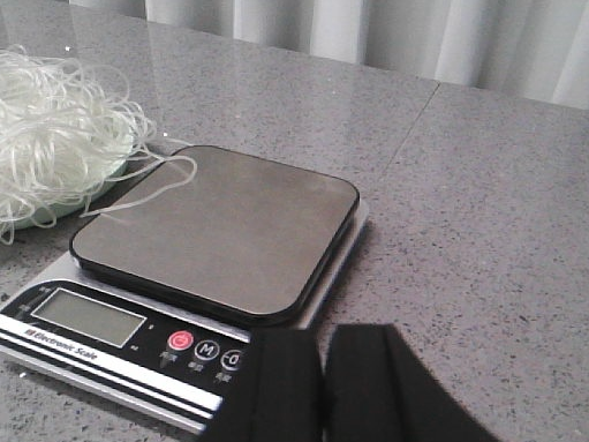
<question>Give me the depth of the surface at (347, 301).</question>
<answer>34.5 cm.</answer>
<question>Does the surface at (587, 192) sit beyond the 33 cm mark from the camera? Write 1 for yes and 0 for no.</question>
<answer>1</answer>
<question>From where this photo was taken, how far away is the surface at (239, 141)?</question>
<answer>50.6 cm.</answer>
